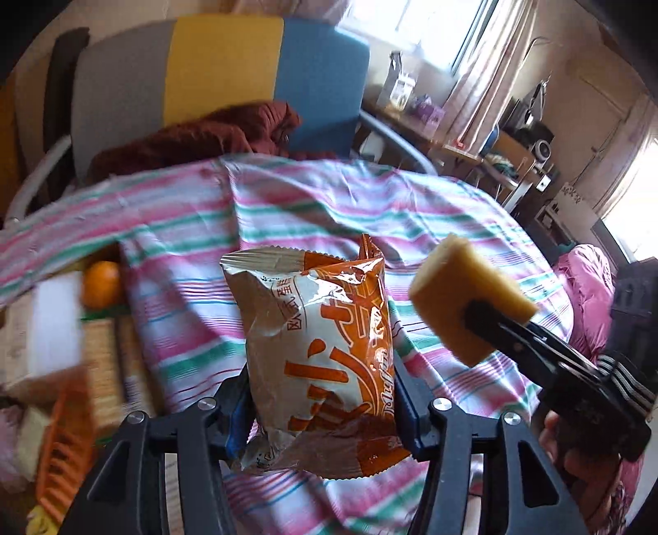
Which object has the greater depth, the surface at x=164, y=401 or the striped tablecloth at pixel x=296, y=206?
the striped tablecloth at pixel x=296, y=206
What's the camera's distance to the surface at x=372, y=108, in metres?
1.009 metres
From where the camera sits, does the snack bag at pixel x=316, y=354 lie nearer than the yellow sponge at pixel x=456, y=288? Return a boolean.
true
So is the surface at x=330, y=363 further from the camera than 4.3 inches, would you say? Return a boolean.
false
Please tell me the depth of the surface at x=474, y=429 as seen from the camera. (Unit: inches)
2.5 inches
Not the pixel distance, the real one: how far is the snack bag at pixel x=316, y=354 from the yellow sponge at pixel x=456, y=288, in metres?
0.101 metres
